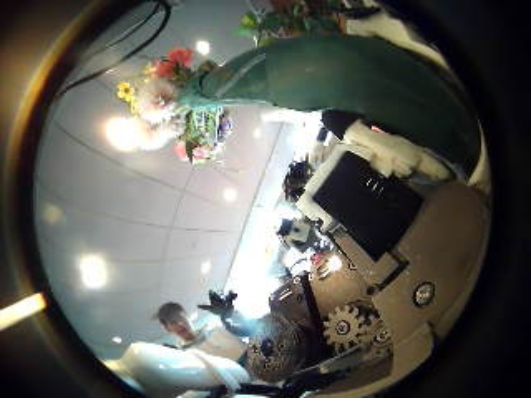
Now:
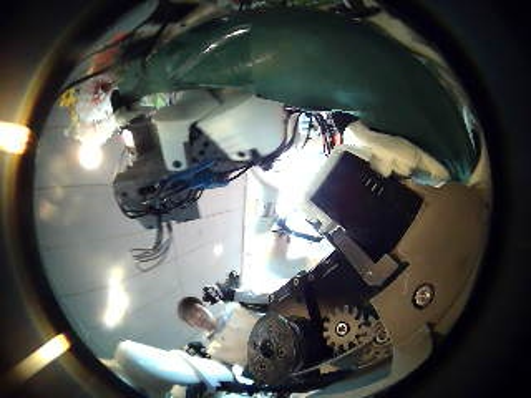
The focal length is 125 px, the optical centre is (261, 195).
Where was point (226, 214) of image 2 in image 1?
[220, 234]
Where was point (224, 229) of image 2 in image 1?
[217, 248]
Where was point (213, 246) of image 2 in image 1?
[201, 261]
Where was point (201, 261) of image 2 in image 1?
[185, 271]
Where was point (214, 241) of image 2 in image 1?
[204, 256]
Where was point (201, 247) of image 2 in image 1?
[190, 259]
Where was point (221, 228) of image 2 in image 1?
[214, 245]
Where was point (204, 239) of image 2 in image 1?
[195, 252]
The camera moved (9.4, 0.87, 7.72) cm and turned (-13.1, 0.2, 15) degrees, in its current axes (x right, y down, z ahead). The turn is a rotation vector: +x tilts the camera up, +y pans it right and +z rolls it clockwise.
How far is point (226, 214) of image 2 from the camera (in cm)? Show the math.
In image 1: (220, 234)
Lens distortion: small
Without the rotation = (220, 234) rotated by (13.1, -0.2, -15) degrees = (229, 213)
Shift in x = 229 - 226 = 3 px, too small to triangulate
Depth ≈ 266.9 cm
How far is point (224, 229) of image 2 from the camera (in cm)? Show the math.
In image 1: (217, 248)
Lens distortion: small
Without the rotation = (217, 248) rotated by (13.1, -0.2, -15) degrees = (230, 226)
Shift in x = 230 - 224 = 6 px, too small to triangulate
Depth ≈ 264.3 cm
